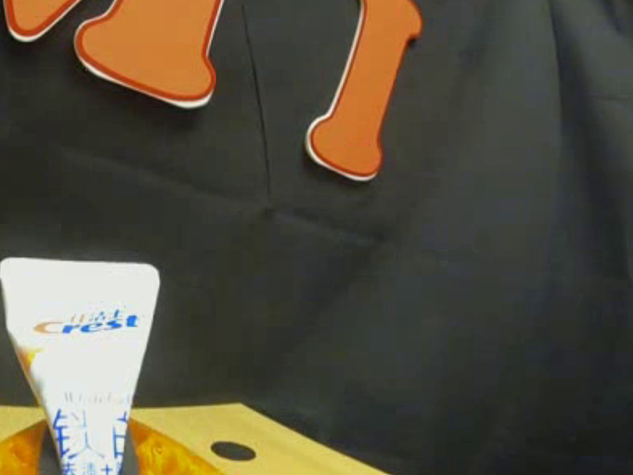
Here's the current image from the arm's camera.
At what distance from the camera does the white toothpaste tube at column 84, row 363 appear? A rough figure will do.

12 centimetres.

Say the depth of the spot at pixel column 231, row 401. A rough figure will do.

72 centimetres.

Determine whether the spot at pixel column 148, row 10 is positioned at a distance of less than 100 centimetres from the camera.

Yep.

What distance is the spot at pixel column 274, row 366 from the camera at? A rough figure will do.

75 centimetres.

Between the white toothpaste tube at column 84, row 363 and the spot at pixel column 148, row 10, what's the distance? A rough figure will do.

43 centimetres.

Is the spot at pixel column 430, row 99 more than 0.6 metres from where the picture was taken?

Yep.

